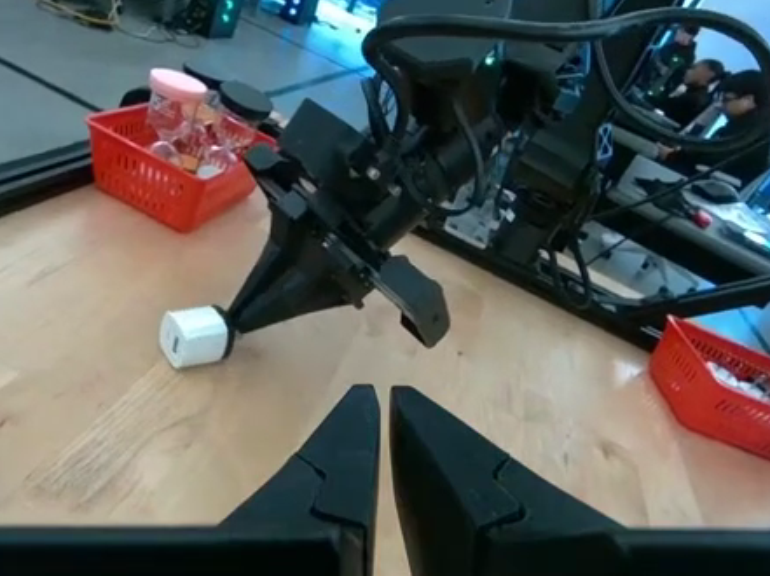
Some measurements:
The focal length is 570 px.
Question: Does the white charger fall inside the left half of the frame?
Answer: yes

Question: Would panning the wrist camera slightly right bring the white charger nearer the image centre?
Answer: no

